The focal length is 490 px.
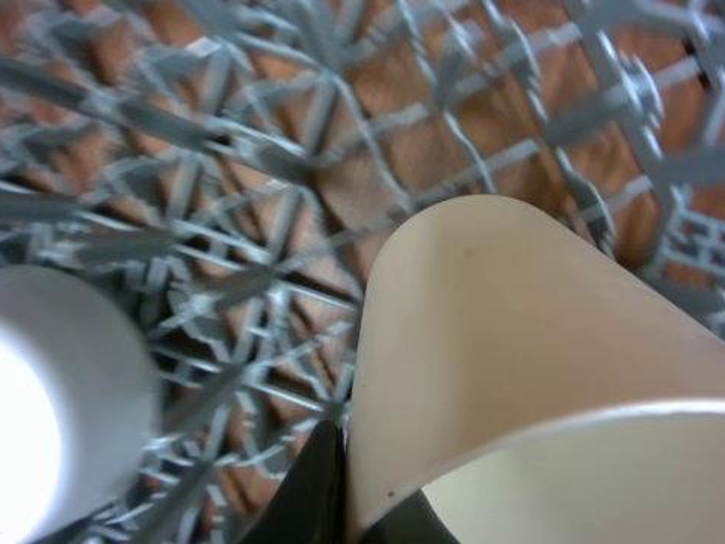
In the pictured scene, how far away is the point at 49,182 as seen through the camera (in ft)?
0.818

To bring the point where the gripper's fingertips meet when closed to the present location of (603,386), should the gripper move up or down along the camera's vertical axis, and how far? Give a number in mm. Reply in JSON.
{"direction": "up", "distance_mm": 19}

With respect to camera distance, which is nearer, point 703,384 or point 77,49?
point 703,384

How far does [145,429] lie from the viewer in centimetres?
21.0

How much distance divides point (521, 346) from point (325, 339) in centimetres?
17.4

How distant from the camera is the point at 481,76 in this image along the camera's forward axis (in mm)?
230

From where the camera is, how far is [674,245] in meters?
0.231

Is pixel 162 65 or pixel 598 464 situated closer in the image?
pixel 598 464

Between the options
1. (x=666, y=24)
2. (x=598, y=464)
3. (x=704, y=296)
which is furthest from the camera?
(x=666, y=24)

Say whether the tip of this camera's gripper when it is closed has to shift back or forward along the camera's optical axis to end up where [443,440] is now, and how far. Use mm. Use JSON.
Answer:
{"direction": "back", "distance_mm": 27}

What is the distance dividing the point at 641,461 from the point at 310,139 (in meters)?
0.187

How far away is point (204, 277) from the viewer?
248 mm

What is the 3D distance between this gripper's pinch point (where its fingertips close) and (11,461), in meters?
0.148

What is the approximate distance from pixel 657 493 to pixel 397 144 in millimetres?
174

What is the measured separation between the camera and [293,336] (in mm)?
247

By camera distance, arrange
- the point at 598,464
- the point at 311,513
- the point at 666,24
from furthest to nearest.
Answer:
the point at 666,24
the point at 598,464
the point at 311,513

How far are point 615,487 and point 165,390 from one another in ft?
0.688

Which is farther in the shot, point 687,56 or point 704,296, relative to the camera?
point 687,56

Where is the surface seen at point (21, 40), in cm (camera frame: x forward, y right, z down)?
(24.2, -17.4, -11.8)

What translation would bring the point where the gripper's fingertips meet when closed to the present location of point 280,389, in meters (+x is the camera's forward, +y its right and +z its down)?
(0.154, -0.039, 0.025)

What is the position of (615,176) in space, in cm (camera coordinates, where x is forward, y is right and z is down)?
(23.4, 12.0, -4.5)

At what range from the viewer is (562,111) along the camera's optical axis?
0.752ft

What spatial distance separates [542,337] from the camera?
81mm

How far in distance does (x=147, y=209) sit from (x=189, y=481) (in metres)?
0.136

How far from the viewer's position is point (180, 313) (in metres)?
0.248

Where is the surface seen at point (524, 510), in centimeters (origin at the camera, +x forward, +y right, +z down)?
(12.3, 4.1, 6.0)

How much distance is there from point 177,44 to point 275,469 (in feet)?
0.723
